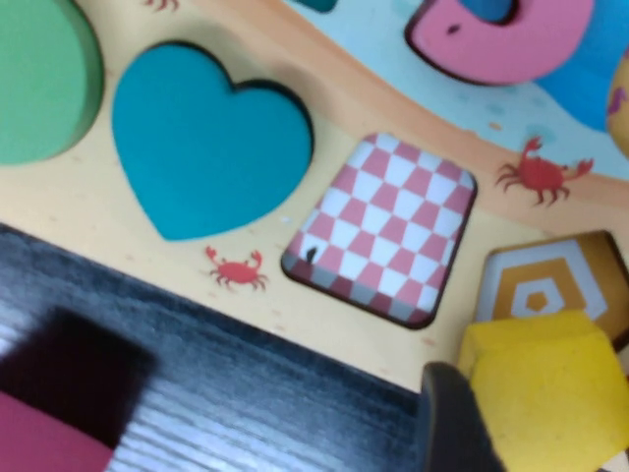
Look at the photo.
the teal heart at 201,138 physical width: 0.033 m
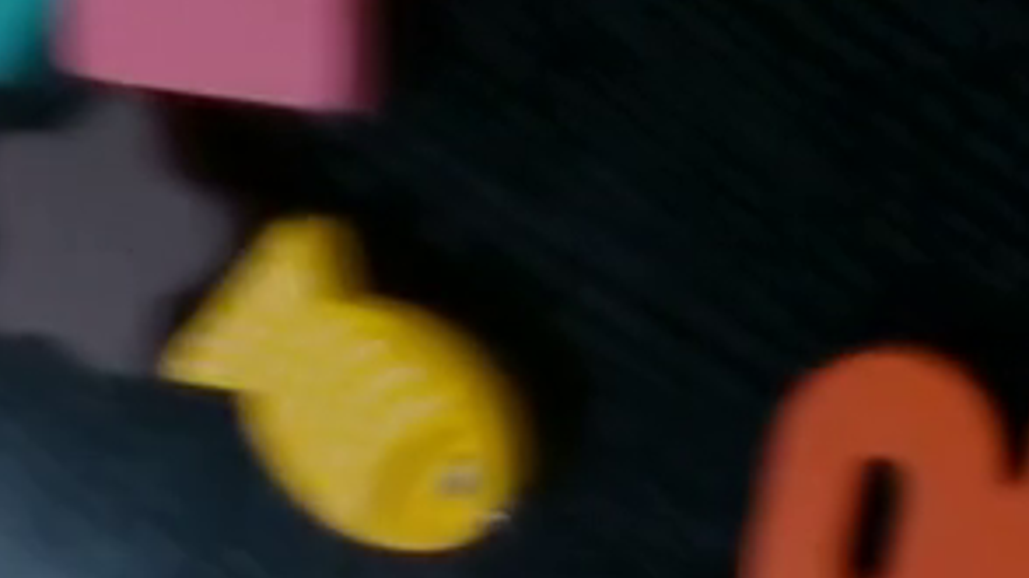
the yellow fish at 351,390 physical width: 0.030 m
